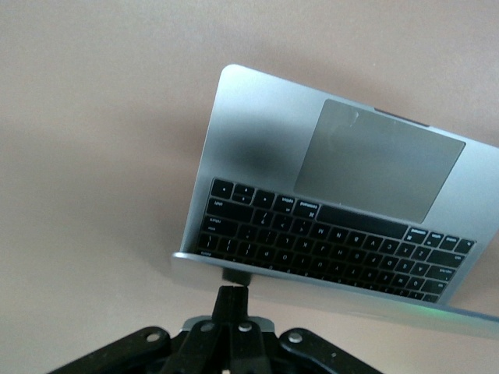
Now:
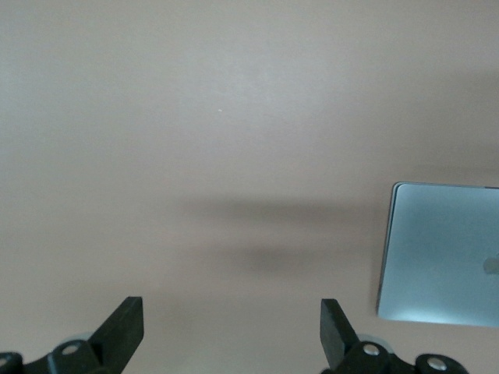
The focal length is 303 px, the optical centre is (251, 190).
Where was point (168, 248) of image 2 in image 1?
out of view
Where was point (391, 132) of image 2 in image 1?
out of view
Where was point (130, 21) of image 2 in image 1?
out of view
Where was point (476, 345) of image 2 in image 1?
[307, 328]
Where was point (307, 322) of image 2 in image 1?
[65, 273]
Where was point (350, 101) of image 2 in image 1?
out of view
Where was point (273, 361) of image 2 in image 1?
[12, 319]
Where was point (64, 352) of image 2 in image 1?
on the gripper
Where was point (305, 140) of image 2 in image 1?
out of view
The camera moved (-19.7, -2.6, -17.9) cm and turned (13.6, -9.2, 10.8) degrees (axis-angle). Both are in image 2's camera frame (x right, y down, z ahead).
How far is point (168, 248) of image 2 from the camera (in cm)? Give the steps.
Same point in image 1: out of view, so can't triangulate
Estimated depth: about 45.3 cm
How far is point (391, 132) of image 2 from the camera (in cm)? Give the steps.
Same point in image 1: out of view, so can't triangulate
Estimated depth: about 41.6 cm
